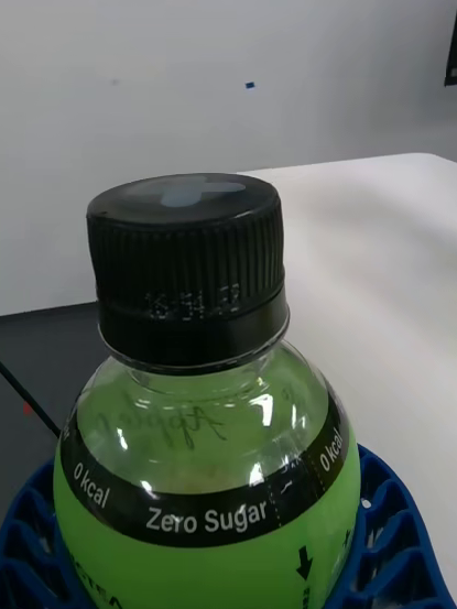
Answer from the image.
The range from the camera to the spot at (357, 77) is 1.62 m.
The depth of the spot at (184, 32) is 1.45 m.
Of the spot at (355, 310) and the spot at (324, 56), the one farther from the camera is the spot at (324, 56).
